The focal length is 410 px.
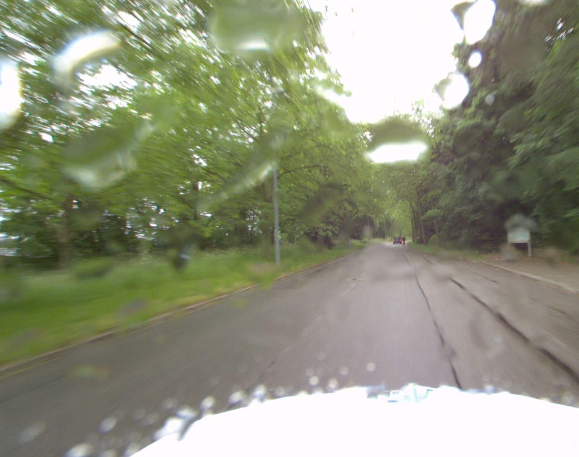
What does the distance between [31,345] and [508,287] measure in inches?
409

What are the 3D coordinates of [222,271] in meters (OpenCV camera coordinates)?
(-2.67, 1.87, 19.35)

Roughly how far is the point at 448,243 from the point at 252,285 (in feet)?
86.8

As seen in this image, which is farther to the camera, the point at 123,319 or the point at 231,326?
the point at 123,319

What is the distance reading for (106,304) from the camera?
34.8 feet

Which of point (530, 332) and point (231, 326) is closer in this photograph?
point (530, 332)

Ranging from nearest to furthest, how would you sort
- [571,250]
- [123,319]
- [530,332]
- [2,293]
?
[530,332], [123,319], [2,293], [571,250]

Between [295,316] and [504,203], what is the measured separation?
1758 cm

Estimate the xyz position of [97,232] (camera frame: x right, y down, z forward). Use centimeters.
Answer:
(-1631, 36, 4254)

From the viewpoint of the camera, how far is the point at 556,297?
8.26m

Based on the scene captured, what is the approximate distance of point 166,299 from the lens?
11126mm

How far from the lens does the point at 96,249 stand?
40.8 m

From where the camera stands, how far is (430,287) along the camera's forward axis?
38.5ft

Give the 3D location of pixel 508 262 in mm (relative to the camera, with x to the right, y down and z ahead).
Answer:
(10581, 1632, 17801)

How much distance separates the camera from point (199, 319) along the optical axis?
357 inches

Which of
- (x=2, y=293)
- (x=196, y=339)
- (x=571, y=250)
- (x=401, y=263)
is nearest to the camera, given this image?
(x=196, y=339)

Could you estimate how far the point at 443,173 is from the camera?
89.2 feet

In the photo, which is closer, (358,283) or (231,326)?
(231,326)

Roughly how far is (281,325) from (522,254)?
18.5 m

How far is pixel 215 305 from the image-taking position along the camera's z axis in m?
10.9

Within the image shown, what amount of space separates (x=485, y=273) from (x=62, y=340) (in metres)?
13.2

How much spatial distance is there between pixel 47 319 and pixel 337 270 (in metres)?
13.1

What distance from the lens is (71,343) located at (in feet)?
24.6
